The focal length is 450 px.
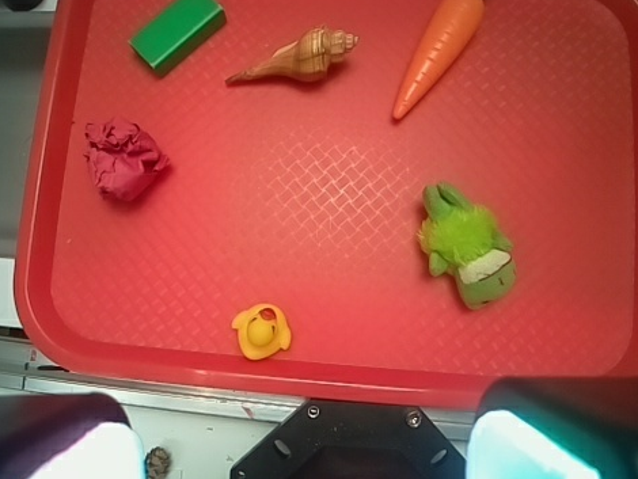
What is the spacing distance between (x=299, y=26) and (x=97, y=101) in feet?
0.478

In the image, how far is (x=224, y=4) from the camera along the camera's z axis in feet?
1.001

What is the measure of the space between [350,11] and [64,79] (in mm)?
198

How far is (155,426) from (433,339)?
0.186 meters

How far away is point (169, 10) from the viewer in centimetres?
29.1

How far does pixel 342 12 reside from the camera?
0.305m

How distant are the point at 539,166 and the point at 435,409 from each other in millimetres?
168

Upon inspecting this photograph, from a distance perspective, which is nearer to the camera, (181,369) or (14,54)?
(181,369)

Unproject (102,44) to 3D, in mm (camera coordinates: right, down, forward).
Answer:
(-149, -136, 300)

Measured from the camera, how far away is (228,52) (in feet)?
0.983

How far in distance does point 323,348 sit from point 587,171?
20.5 centimetres

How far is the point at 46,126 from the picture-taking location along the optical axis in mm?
278

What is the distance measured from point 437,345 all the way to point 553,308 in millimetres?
77

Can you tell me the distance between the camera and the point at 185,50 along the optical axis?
0.293m

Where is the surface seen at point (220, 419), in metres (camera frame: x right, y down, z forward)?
(-0.063, 0.116, 0.278)

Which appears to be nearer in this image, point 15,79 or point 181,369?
point 181,369

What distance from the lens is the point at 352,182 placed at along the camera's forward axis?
288 mm

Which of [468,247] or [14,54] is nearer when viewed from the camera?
[468,247]

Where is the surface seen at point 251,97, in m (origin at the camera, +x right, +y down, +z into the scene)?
(-0.044, -0.094, 0.295)

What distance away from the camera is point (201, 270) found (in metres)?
0.278

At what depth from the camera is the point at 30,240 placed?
26.7 centimetres
